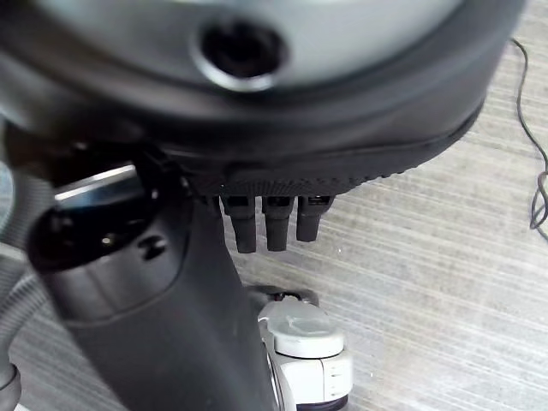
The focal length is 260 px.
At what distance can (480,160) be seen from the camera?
562 millimetres

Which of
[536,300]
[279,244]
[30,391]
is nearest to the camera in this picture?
[279,244]

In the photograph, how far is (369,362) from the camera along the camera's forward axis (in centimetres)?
58.9

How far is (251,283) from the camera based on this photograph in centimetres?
65.9

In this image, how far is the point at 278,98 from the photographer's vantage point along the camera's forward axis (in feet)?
0.168

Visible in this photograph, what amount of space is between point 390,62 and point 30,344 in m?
0.996

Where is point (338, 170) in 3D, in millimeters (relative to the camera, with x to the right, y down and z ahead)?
(18, -12, 73)

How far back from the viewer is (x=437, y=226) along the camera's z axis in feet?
1.875

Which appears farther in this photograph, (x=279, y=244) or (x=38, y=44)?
(x=279, y=244)

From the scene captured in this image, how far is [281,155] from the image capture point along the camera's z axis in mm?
63

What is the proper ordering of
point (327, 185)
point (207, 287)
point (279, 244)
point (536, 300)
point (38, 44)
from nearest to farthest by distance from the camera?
point (38, 44), point (207, 287), point (327, 185), point (279, 244), point (536, 300)

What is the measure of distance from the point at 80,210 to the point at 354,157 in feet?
0.208

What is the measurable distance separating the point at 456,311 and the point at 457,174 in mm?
297

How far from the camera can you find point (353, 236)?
0.609 meters

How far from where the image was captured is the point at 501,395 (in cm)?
52.9

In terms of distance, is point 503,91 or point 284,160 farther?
point 503,91

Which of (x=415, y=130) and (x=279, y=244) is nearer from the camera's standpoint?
(x=415, y=130)

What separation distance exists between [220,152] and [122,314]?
0.039 metres

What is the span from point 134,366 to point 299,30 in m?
0.075

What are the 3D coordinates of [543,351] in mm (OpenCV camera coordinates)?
(552, 280, 515)

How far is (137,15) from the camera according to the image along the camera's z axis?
4.0 centimetres

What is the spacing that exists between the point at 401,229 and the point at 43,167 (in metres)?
0.632

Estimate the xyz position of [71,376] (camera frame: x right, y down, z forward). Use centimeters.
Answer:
(-50.5, 40.5, 64.1)
